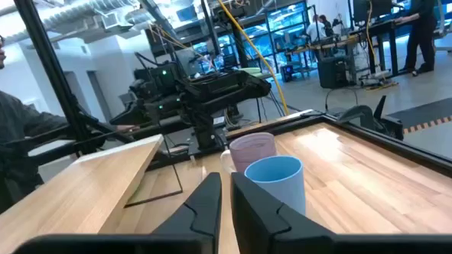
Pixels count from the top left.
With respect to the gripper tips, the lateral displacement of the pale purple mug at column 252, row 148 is 0.070 m to the right.
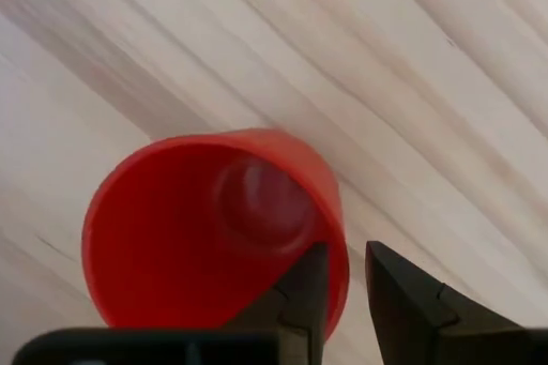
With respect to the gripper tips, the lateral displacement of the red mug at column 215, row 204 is 0.065 m to the left.
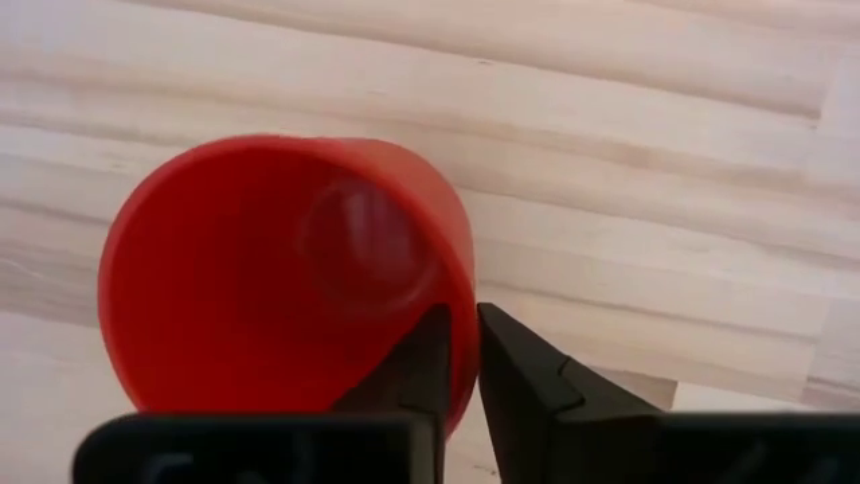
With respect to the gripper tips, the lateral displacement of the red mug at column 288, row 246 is 0.062 m to the left.
